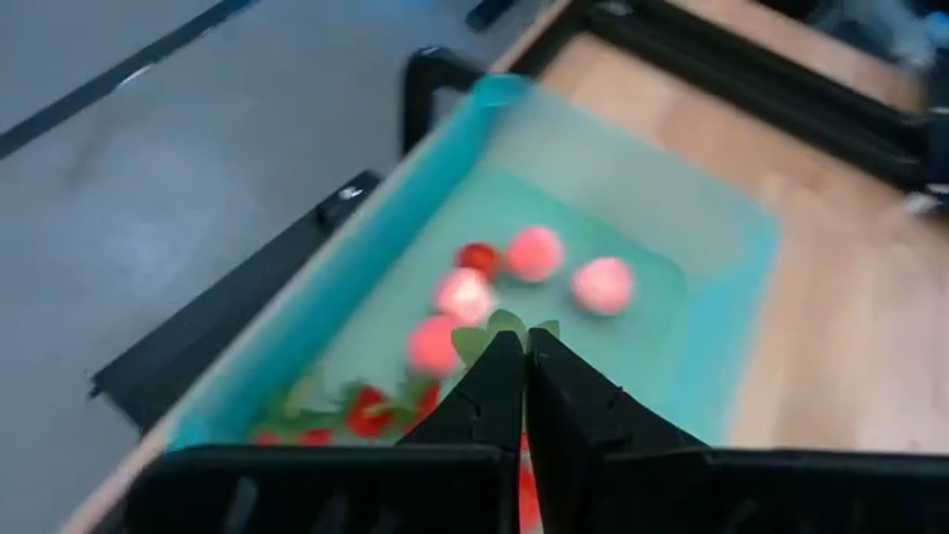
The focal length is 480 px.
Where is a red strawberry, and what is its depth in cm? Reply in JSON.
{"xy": [371, 410], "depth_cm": 22.5}
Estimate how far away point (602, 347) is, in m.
0.279
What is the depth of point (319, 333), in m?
0.238
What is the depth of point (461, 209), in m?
0.309
